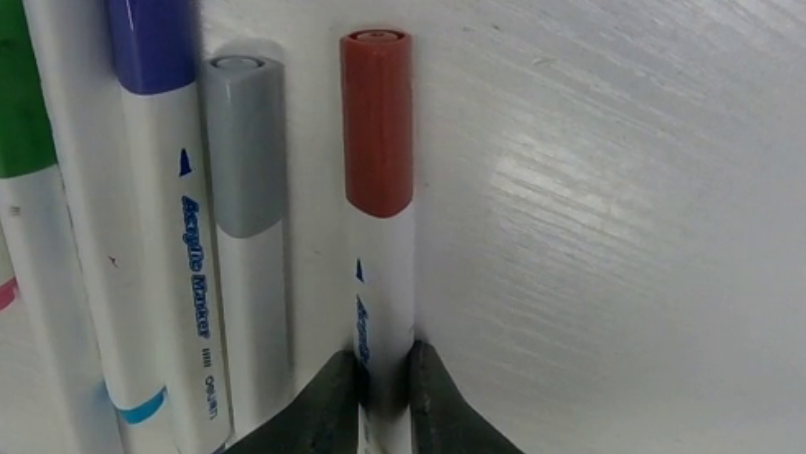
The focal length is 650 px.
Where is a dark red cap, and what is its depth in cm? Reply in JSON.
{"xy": [375, 124], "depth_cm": 10.9}
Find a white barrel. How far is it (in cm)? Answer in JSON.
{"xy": [382, 287], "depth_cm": 12.8}
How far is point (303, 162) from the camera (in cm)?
11.8
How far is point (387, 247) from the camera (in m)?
0.123
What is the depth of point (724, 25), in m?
0.107
